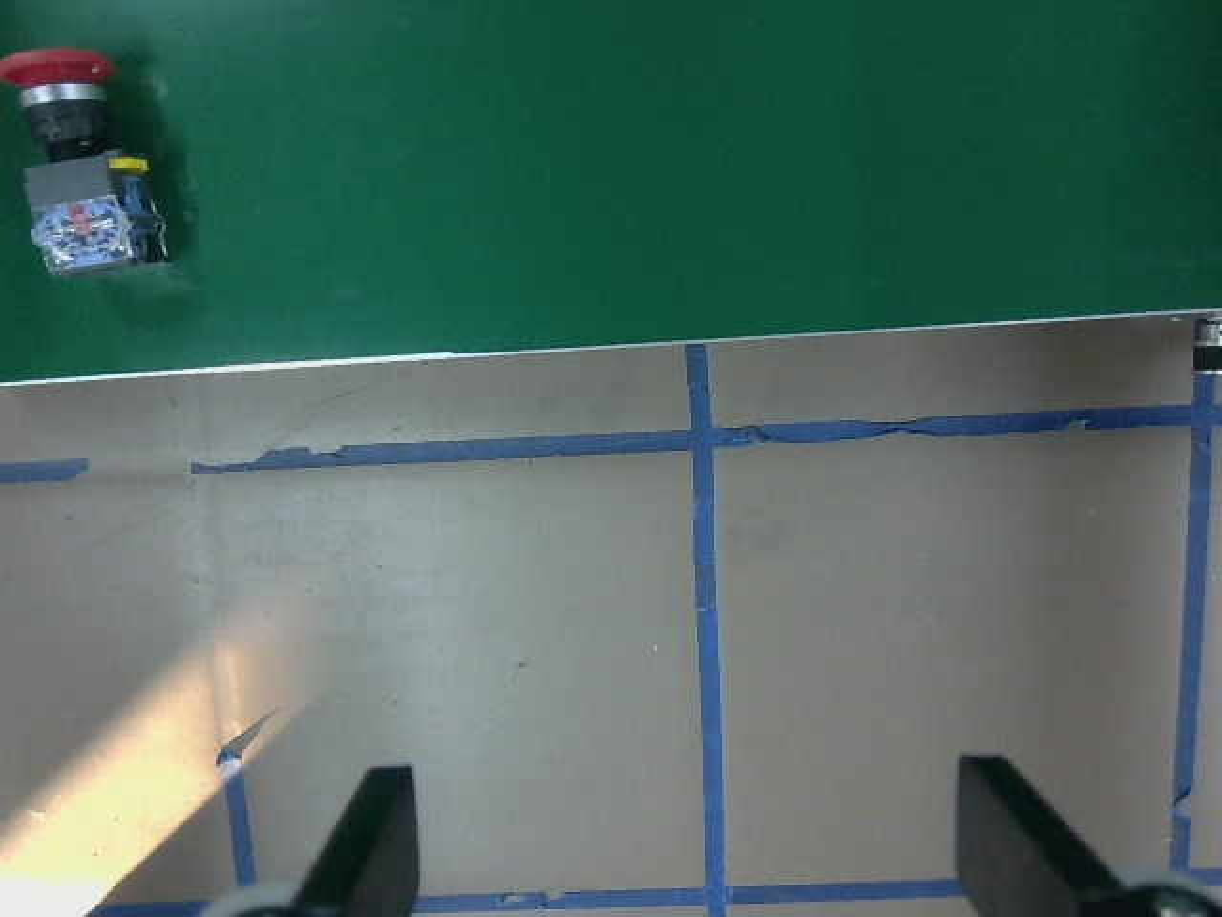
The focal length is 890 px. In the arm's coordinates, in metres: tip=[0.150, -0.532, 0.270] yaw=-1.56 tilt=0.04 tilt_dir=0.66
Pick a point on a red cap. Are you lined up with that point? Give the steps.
Red cap: pixel (48, 65)
Where the gripper would land: (655, 533)
Error right in the picture ≈ -0.219 m
Error up in the picture ≈ 0.193 m
Picture right, in the arm's axes = (cos(yaw), sin(yaw)) = (cos(-1.56), sin(-1.56)) = (0.011, -1.000)
Picture up, in the arm's axes = (-sin(yaw), cos(yaw)) = (1.000, 0.011)
Move = error right * picture right + error up * picture up = -0.219 * (0.011, -1.000) + 0.193 * (1.000, 0.011) = (0.191, 0.221) m
Goal = tip + move = (0.150, -0.532) + (0.191, 0.221) = (0.341, -0.311) m
Distance to move = sqrt(0.191^2 + 0.221^2) = 0.292 m
Lined up (within 0.02 m)? 0.292 >= 0.02, so no
